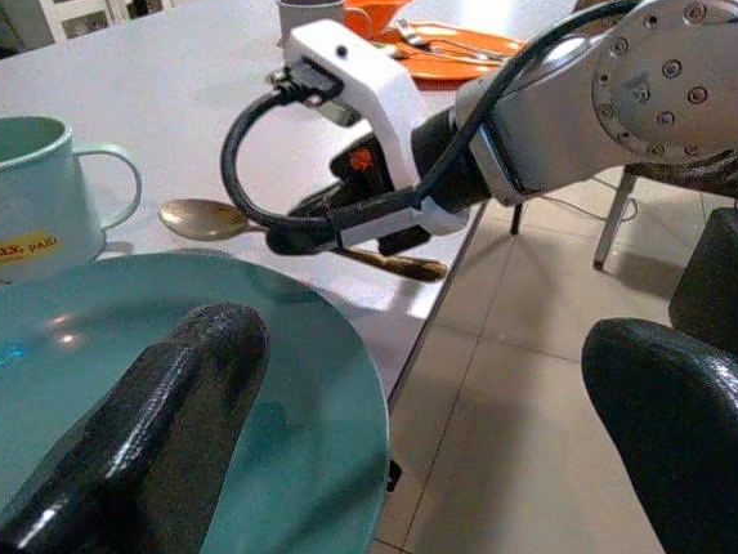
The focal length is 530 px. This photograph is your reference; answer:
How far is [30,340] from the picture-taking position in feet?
0.84

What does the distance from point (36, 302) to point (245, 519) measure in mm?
161

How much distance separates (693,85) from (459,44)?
551 millimetres

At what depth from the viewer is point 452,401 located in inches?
39.93

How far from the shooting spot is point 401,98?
234 millimetres

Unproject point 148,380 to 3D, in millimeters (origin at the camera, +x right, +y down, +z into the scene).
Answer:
(-28, 13, 68)

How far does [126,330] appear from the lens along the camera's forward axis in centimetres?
27.3

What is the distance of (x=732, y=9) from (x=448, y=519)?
858mm

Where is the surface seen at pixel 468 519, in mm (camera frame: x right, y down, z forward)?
(165, 405, 864)

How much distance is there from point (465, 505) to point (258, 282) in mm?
751

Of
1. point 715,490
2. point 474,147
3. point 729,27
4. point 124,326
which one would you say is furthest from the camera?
point 124,326

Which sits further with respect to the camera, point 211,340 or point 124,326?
point 124,326

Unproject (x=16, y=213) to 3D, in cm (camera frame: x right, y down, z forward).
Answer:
(-19.0, -3.4, 28.4)

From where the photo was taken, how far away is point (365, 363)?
0.737 feet

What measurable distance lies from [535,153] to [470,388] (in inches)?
34.41

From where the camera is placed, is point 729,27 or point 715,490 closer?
point 715,490

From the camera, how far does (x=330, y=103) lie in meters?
0.24

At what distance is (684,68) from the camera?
0.552 feet

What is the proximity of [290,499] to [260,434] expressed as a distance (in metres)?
0.04

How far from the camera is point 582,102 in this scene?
7.71 inches

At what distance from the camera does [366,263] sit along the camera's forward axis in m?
0.33

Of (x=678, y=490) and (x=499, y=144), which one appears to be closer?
(x=678, y=490)

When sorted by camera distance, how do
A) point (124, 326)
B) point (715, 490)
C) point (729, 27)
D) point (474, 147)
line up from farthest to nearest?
1. point (124, 326)
2. point (474, 147)
3. point (729, 27)
4. point (715, 490)
